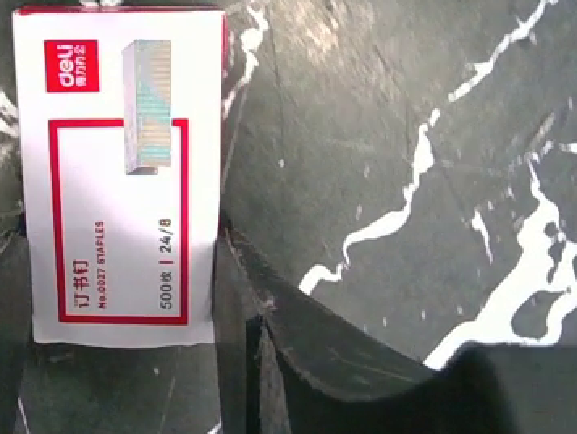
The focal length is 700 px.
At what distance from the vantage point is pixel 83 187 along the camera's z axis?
133mm

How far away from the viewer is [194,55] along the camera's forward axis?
0.128m

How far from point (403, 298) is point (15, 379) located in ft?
0.284

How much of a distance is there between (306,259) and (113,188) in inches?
1.84

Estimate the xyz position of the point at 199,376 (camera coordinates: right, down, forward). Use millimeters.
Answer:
(-21, 36, 163)

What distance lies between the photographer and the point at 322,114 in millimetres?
147

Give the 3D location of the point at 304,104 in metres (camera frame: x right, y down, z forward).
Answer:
(0.003, -0.023, 0.146)

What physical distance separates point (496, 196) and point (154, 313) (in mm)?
77

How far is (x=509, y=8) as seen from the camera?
147 mm

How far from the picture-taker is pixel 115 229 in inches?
5.35

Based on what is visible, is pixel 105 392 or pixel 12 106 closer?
pixel 12 106

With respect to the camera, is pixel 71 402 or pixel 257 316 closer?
pixel 257 316

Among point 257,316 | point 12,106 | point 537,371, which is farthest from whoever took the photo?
point 12,106

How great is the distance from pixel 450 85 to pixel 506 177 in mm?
24

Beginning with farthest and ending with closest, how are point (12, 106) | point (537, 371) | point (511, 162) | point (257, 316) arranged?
1. point (511, 162)
2. point (12, 106)
3. point (257, 316)
4. point (537, 371)

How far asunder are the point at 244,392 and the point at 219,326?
0.040m

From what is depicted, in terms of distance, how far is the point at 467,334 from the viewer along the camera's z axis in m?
0.170

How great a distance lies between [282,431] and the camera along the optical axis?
6.9 centimetres

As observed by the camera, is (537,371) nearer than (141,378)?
Yes

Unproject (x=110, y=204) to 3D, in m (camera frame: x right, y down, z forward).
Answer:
(-0.035, -0.002, 0.135)

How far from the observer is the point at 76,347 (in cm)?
15.6

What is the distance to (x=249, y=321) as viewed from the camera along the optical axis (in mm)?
95

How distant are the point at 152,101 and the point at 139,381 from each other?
68 mm
